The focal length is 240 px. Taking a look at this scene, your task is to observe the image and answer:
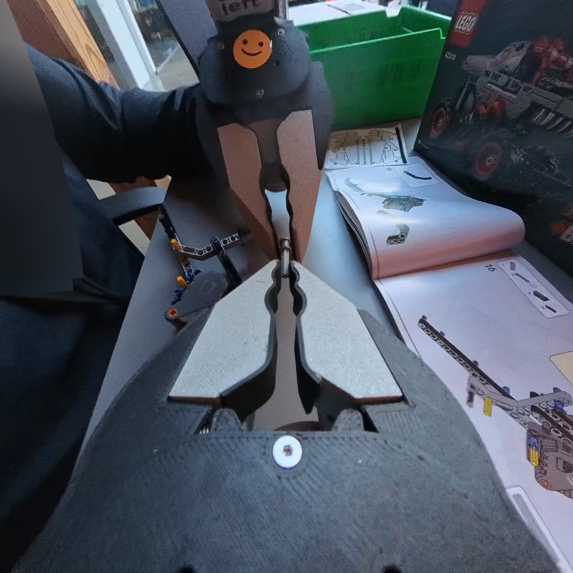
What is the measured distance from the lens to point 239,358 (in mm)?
75

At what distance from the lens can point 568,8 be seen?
159 mm

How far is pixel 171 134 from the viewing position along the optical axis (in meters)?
0.309

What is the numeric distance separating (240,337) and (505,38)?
1.039ft

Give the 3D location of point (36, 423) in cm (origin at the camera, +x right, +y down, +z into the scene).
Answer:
(-18.2, 9.9, 17.5)

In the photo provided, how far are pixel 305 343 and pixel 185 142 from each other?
1.105ft

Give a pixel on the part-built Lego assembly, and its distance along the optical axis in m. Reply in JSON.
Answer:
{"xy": [201, 288], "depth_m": 0.190}

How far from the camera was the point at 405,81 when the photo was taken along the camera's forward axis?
1.130 feet

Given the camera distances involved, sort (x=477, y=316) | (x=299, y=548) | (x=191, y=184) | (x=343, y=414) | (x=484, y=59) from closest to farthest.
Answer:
(x=299, y=548)
(x=343, y=414)
(x=477, y=316)
(x=484, y=59)
(x=191, y=184)

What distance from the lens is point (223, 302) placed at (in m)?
0.099

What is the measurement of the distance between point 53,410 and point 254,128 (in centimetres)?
26.4

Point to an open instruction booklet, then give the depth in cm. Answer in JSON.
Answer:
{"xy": [434, 232], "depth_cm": 20.4}

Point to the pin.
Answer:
(285, 263)

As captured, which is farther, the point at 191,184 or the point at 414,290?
the point at 191,184

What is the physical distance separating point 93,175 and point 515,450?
517 mm

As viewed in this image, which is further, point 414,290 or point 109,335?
point 109,335

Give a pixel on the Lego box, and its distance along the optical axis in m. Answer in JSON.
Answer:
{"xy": [511, 108], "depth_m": 0.205}

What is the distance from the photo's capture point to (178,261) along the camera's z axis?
0.844 ft

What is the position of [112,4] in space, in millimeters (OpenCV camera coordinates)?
(-2296, -3714, 3164)

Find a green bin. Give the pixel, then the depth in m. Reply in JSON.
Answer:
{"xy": [372, 62], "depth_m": 0.321}

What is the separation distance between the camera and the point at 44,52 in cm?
68.8

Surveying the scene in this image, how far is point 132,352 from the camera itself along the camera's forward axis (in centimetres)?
19.9
